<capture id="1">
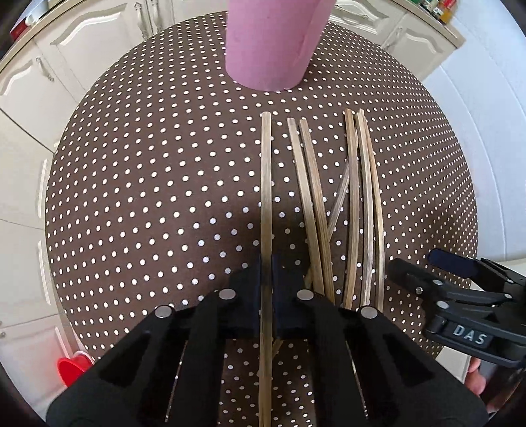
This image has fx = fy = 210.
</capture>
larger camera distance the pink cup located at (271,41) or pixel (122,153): pixel (122,153)
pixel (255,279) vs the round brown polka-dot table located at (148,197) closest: pixel (255,279)
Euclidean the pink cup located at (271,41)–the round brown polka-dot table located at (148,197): 0.137 m
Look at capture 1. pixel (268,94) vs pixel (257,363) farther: pixel (268,94)
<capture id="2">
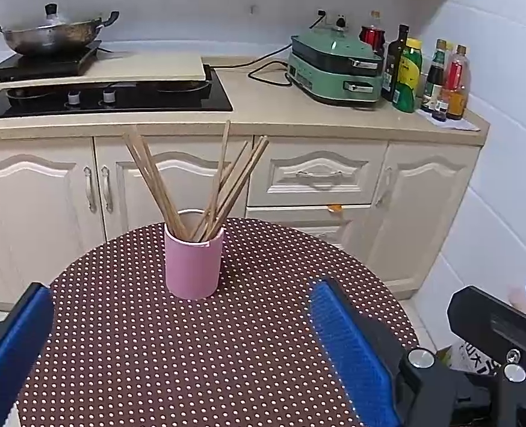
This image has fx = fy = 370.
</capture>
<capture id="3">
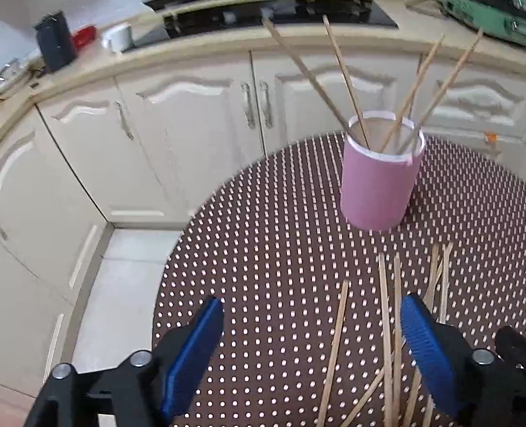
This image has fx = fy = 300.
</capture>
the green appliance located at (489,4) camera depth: 0.493 m
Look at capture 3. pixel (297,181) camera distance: 0.394 m
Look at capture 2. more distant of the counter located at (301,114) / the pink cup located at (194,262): the counter
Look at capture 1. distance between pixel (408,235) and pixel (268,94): 0.172 m
